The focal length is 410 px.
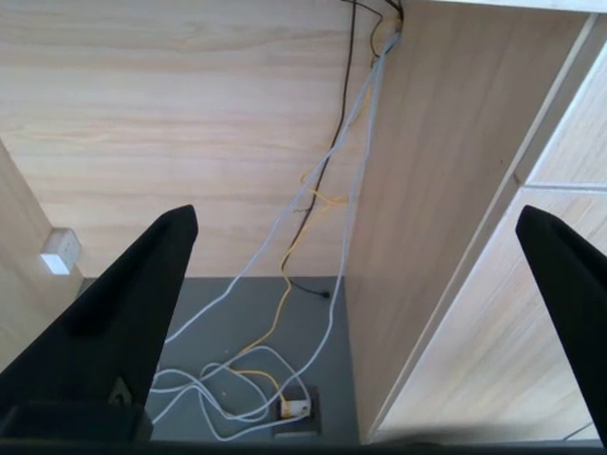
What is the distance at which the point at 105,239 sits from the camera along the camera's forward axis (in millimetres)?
1039

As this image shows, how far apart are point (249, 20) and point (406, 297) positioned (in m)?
0.486

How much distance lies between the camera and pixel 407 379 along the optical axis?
1.874 ft

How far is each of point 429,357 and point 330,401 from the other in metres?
0.510

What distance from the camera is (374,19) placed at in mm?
652

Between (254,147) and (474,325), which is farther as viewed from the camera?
(254,147)

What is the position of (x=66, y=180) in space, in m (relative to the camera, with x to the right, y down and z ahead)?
(-0.489, -0.097, 0.902)

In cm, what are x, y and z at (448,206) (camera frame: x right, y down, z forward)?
(15.6, -2.1, 44.5)

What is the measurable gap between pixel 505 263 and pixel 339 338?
0.716 meters

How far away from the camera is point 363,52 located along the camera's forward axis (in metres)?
0.689

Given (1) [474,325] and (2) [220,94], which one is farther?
(2) [220,94]

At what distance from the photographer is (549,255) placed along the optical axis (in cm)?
10.6

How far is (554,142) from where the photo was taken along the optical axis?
310 mm

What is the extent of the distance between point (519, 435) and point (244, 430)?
567 mm

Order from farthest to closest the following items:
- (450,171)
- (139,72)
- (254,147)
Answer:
1. (254,147)
2. (139,72)
3. (450,171)

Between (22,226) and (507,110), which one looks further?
(22,226)

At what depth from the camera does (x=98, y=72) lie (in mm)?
731

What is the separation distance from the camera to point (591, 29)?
0.247m

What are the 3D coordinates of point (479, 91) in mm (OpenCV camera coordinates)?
(162, -124, 380)

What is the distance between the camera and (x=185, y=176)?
896 millimetres

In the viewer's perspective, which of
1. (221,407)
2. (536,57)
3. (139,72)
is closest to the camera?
(536,57)

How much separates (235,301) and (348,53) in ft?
2.214

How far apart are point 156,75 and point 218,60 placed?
112 millimetres
